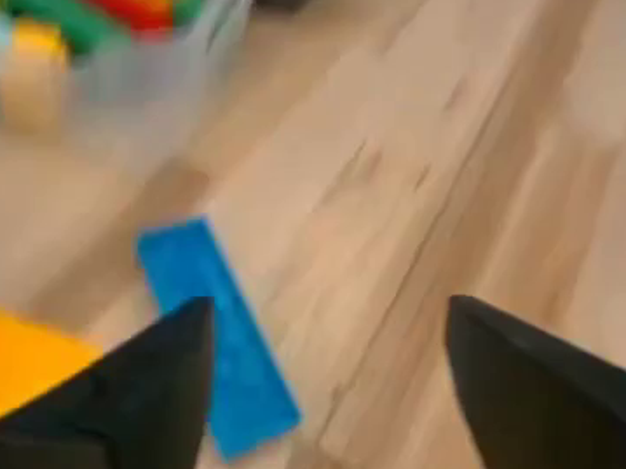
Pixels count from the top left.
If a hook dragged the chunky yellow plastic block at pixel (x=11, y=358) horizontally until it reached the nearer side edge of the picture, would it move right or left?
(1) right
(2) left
2
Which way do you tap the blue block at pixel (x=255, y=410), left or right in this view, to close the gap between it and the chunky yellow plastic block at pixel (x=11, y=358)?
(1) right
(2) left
2
